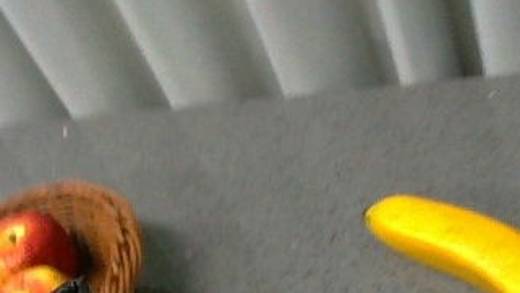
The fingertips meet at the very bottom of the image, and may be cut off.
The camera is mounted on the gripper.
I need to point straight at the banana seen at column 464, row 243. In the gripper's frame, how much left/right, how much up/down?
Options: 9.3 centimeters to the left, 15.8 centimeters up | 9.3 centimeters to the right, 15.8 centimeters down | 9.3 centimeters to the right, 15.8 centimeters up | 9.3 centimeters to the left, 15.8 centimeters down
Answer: 9.3 centimeters to the right, 15.8 centimeters down
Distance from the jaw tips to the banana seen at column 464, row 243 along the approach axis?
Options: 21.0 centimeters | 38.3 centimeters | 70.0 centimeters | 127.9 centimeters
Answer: 21.0 centimeters
